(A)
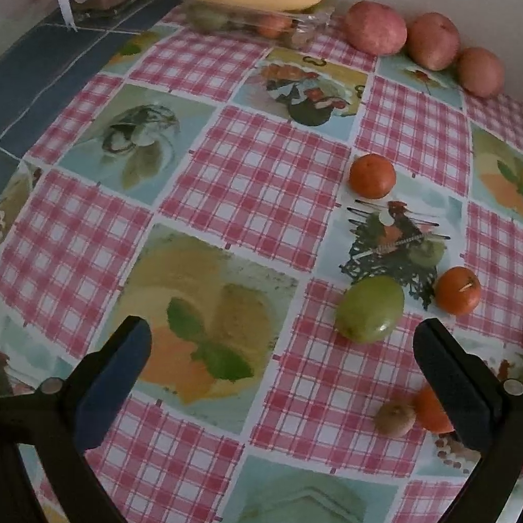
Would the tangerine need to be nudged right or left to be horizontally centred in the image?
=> left
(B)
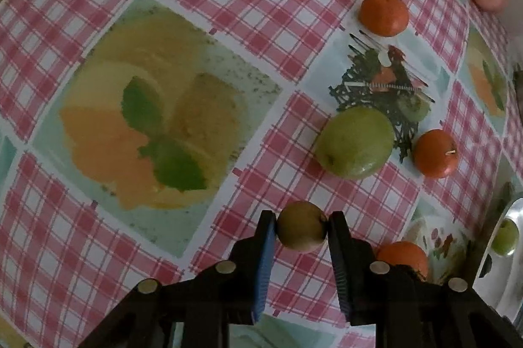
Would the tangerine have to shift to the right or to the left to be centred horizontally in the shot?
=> left
